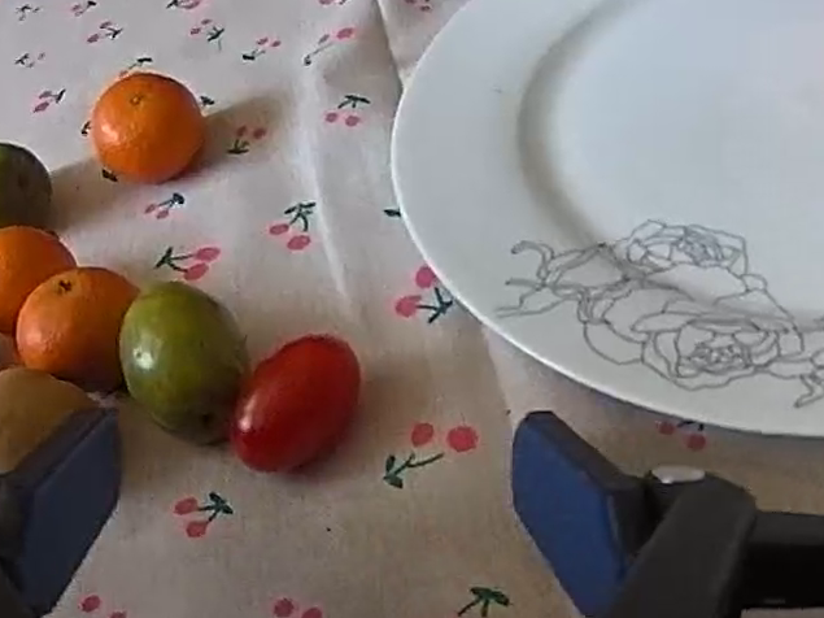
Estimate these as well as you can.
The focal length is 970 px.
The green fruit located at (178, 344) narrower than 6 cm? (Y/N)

Y

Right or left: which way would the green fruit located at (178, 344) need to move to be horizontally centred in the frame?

right

